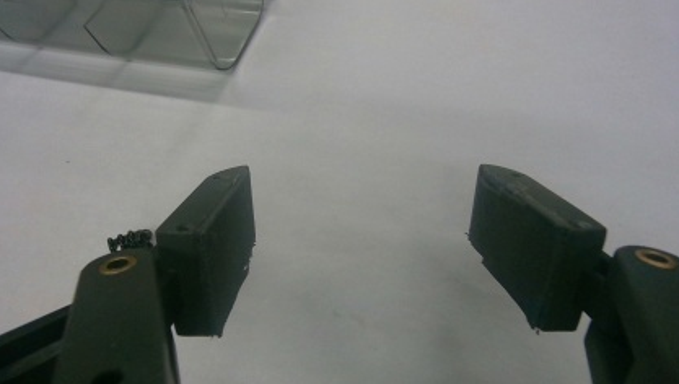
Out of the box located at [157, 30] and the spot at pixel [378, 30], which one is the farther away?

the spot at pixel [378, 30]

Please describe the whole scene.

Two dark gripper fingers reach in from the lower left and lower right, held apart with nothing between them. Below them is a plain white surface. A clear plastic item, which looks like a tray or box, is partly visible at the top left.

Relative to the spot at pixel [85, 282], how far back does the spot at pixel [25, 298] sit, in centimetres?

about 6.6 centimetres

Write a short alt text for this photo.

Open black gripper over a white surface

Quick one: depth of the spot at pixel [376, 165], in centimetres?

about 14.3 centimetres

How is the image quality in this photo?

It is a little soft and grainy, with muted, greyish lighting.

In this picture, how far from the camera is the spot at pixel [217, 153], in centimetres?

about 15.2 centimetres

